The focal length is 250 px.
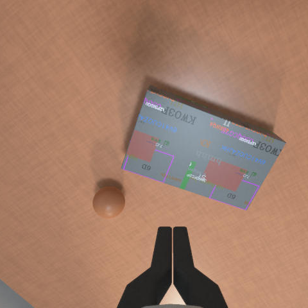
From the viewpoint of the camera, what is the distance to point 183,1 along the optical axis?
315 mm

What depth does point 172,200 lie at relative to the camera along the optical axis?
42.6 cm

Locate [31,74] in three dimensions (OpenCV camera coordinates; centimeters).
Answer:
(-17.0, -11.1, 36.3)

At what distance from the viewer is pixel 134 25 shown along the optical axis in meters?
0.33

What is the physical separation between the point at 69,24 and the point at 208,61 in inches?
7.43

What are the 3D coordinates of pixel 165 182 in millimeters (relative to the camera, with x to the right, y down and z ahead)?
(16, 41, 360)

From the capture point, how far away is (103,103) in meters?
0.37

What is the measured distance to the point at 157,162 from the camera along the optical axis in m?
0.35

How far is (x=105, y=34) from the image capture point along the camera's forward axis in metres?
0.34

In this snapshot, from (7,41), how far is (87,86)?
0.376 ft

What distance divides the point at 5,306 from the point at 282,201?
0.58 metres

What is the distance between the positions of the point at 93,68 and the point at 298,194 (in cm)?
38.0

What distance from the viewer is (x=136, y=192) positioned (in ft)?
1.39

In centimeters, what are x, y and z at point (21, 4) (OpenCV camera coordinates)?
(-16.8, -19.0, 33.2)

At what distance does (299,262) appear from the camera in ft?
1.51

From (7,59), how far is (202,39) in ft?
0.88

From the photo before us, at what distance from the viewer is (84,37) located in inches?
13.39
